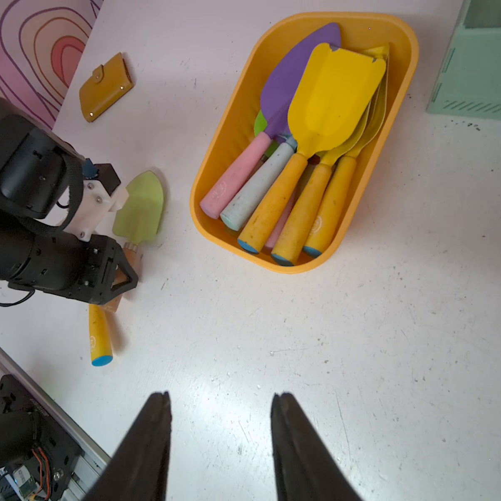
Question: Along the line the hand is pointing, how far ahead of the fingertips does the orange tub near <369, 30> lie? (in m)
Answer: 0.275 metres.

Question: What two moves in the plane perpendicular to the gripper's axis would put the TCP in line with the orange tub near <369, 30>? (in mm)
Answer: Move 138 millimetres right and 145 millimetres up.

